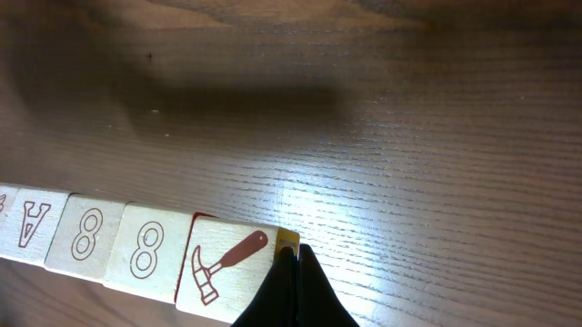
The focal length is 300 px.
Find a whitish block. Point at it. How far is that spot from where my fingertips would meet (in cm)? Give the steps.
Where the fingertips would meet: at (287, 270), depth ~ 9.5 cm
Whitish block: at (77, 258), depth ~ 11.2 cm
Forward = object depth - fingertip depth = 11.2 - 9.5 = 1.7 cm
Right of the fingertips ~ -8.1 cm
Down from the fingertips ~ 0.2 cm
Distance = sqrt(forward**2 + right**2 + down**2) = sqrt(1.7**2 + (-8.1)**2 + 0.2**2) = 8.3 cm
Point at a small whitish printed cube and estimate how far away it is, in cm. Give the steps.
Location: (31, 223)
Opposite edges: (18, 260), (43, 190)
Size in the image = sqrt((43 - 18)**2 + (260 - 190)**2) = 74 px
Physical size ~ 2.9 cm
Depth = focal length * physical size / size in the image = 300 * 2.9 / 74 = 11.8 cm
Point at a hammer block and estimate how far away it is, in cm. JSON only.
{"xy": [233, 246], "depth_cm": 9.7}
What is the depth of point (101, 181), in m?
0.229
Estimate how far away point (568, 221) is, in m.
0.141
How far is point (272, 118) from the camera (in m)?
0.173
